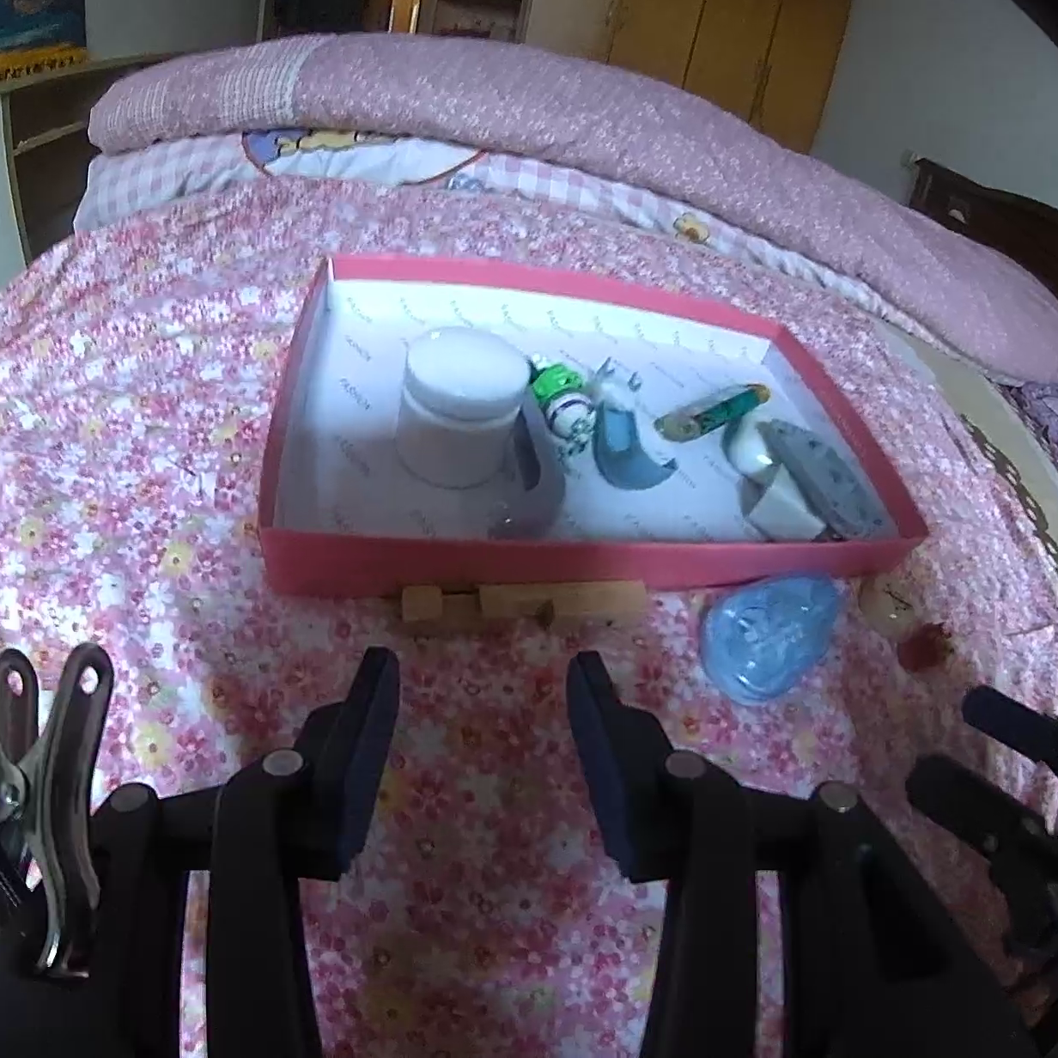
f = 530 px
Hit the red shallow box at pixel (326, 559) from its right side, as seen in the image: would it move toward the picture's middle?
=> no
Want the red shallow box at pixel (326, 559) farther from the image centre? Push it from which side, right or left?
=> right
